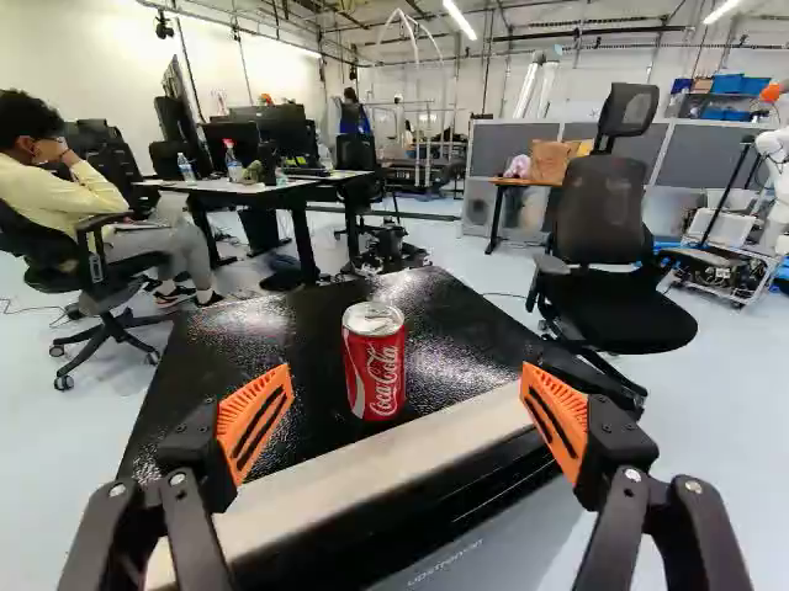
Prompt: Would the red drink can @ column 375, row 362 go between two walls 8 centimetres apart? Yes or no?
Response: yes

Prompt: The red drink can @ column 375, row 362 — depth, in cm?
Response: approximately 25.5 centimetres

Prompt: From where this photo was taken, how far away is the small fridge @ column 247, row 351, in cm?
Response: approximately 37.4 centimetres

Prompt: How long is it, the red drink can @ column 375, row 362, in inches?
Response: approximately 4.6 inches

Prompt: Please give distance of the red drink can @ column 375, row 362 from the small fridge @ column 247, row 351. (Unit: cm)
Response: approximately 21.2 centimetres

